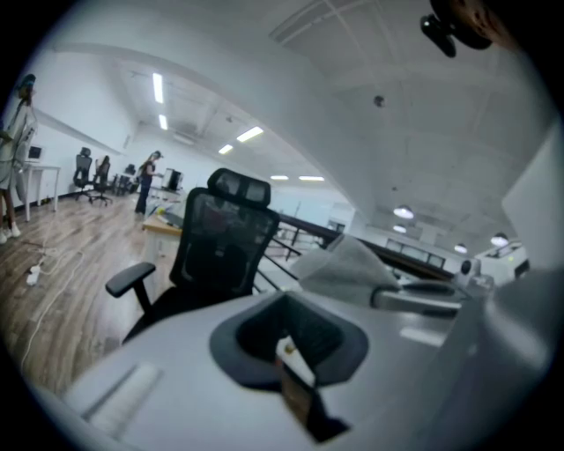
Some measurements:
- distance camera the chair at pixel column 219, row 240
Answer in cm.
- 63 cm.
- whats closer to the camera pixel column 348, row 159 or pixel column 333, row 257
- Pixel column 333, row 257.
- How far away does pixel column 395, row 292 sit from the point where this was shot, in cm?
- 10 cm.
